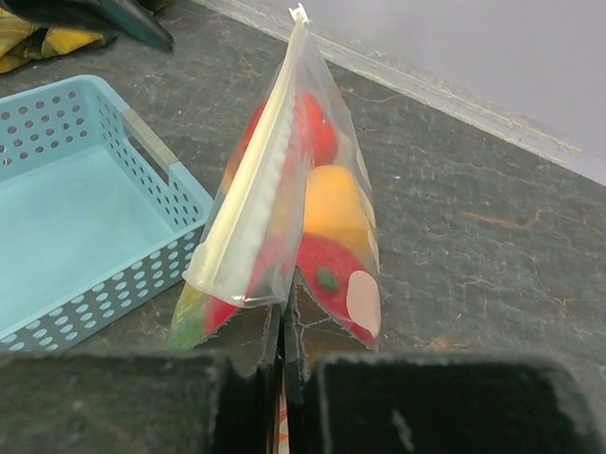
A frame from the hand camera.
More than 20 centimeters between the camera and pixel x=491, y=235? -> Yes
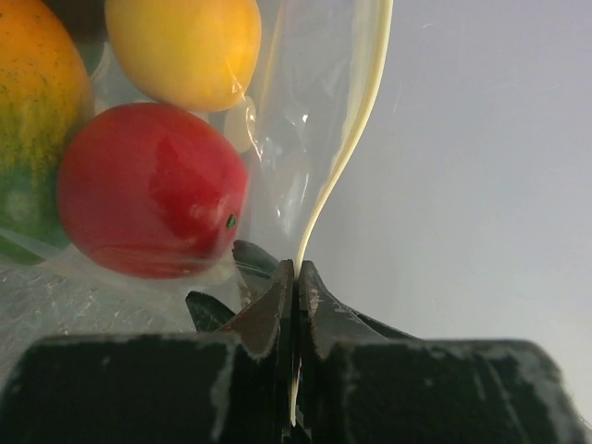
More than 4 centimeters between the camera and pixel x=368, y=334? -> Yes
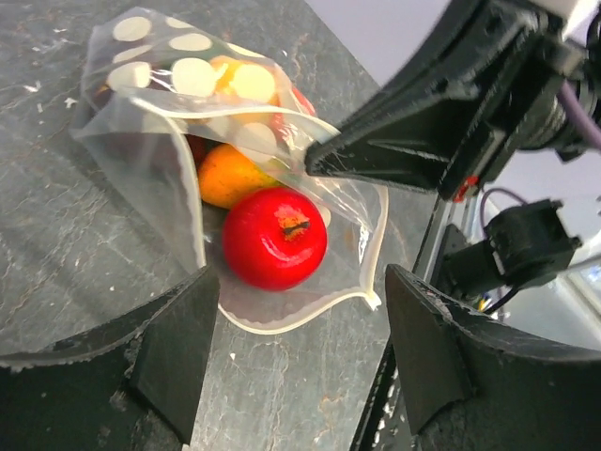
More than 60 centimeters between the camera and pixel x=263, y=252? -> No
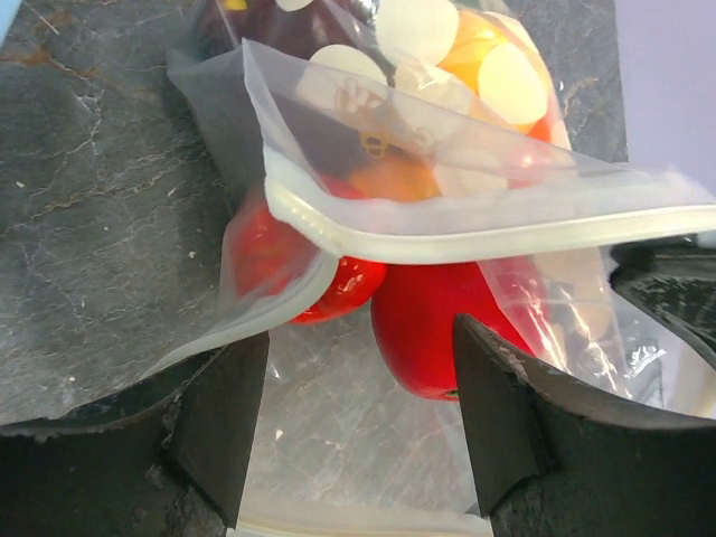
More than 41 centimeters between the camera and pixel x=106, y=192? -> No
